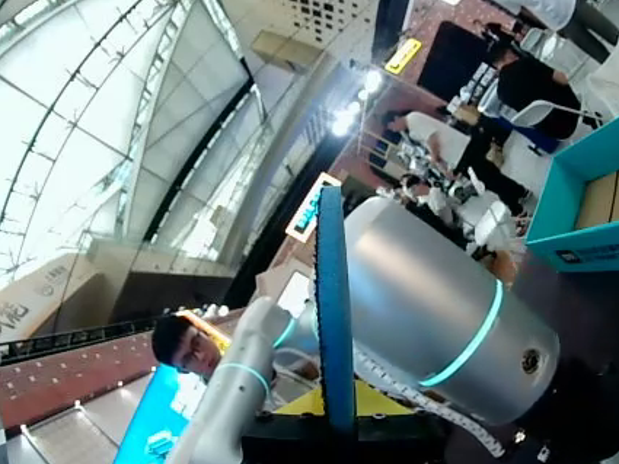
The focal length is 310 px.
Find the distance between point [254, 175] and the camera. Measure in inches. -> 254.5 inches.
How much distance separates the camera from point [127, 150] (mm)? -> It's 4067 millimeters away.
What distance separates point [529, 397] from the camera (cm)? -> Depth: 14.5 centimeters.
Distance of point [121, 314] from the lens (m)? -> Close to 4.637 meters.
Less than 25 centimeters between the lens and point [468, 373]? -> Yes
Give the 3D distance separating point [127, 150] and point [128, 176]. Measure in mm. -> About 461 millimeters, straight-line.
